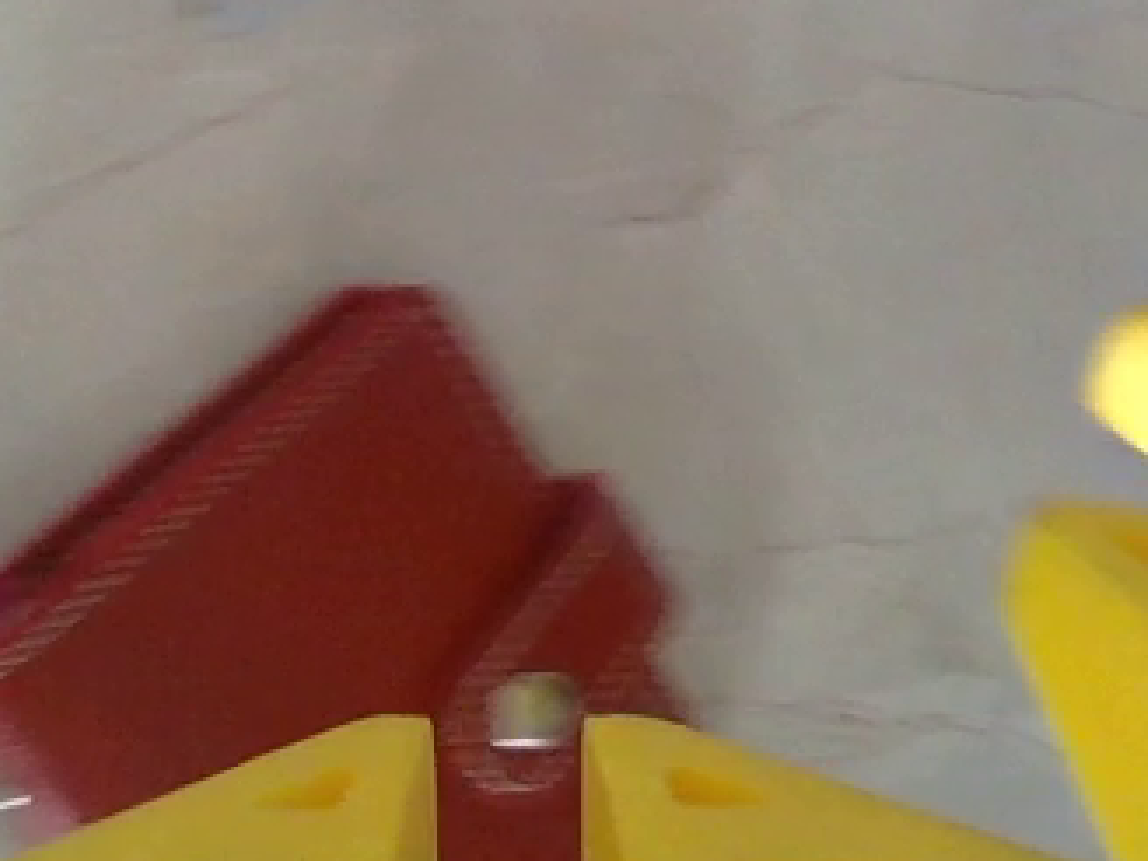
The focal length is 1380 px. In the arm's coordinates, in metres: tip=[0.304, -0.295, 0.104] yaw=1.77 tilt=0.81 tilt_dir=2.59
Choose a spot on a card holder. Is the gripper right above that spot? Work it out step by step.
Card holder: at (257, 579)
Spot straight below the gripper: (136, 650)
Gap right in the picture ≈ 0.015 m
Gap up in the picture ≈ 0.007 m
Picture right, in the arm's axes = (cos(yaw), sin(yaw)) = (cos(1.77), sin(1.77)) = (-0.198, 0.980)
Picture up, in the arm's axes = (-sin(yaw), cos(yaw)) = (-0.980, -0.198)
Move = gap right × picture right + gap up × picture up = 0.015 × (-0.198, 0.980) + 0.007 × (-0.980, -0.198) = (-0.010, 0.013) m
New position = tip + move = (0.304, -0.295) + (-0.010, 0.013) = (0.294, -0.282) m
Distance to move = √((-0.010)² + 0.013²) = 0.016 m
Lined up (within 0.02 m)? 0.016 < 0.02, so yes
